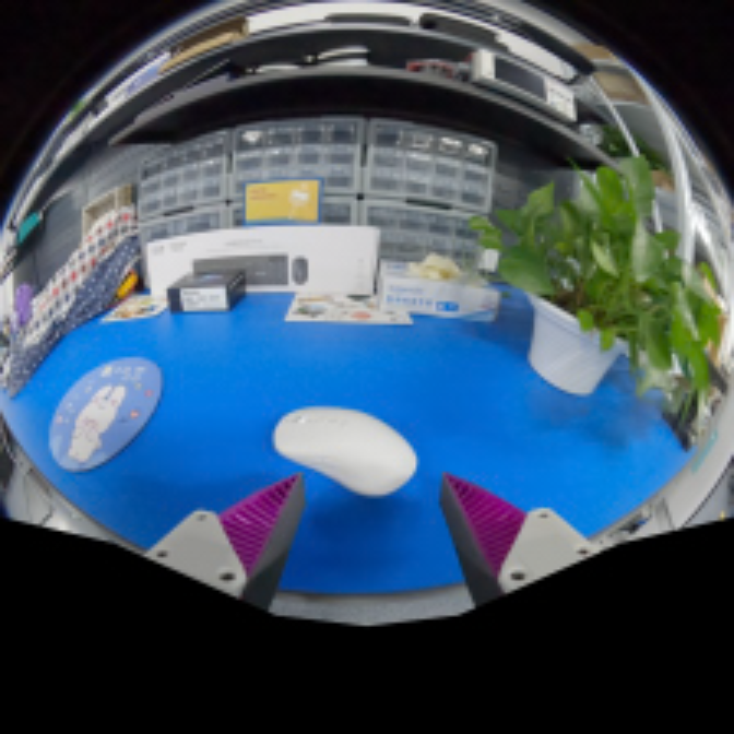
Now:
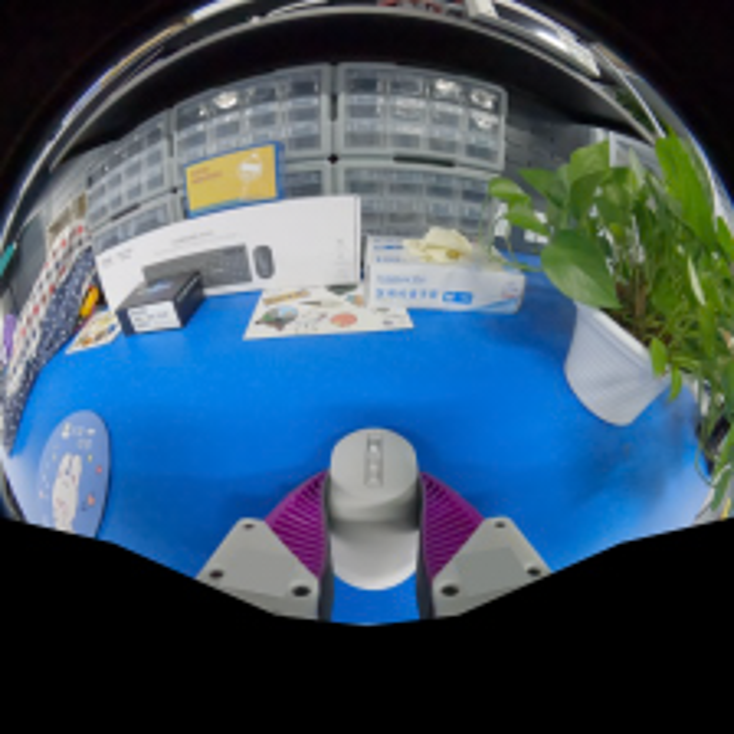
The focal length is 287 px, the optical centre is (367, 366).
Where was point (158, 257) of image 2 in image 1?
[210, 254]
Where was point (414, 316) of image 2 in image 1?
[413, 318]
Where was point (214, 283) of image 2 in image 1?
[256, 283]
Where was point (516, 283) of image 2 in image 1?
[492, 297]
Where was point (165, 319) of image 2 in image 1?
[216, 302]
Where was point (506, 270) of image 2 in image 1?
[484, 287]
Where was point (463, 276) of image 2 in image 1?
[452, 290]
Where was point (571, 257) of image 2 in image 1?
[519, 263]
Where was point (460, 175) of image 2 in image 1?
[455, 216]
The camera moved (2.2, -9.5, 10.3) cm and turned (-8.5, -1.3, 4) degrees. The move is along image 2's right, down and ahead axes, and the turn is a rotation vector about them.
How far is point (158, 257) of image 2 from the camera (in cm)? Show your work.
Same point in image 1: (210, 254)
Lens distortion: too large to triangulate
Depth by eye ≈ 35.7 cm
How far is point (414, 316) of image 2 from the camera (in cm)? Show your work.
Same point in image 1: (413, 318)
Lens distortion: small
Without the rotation = (413, 318) rotated by (8.5, 1.3, -4) degrees = (416, 269)
Parallax in y = 269 - 316 = -47 px
Pixels from centre = 269 - 366 = -97 px
Depth = (focal length · move down - pixels from centre · move ahead) / parallax = (287 · (-9.5) - (-97) · 10.3) / (-47) = (-2726.5 - (-999.1)) / (-47) = -1727.4 / (-47) = 36.8 cm
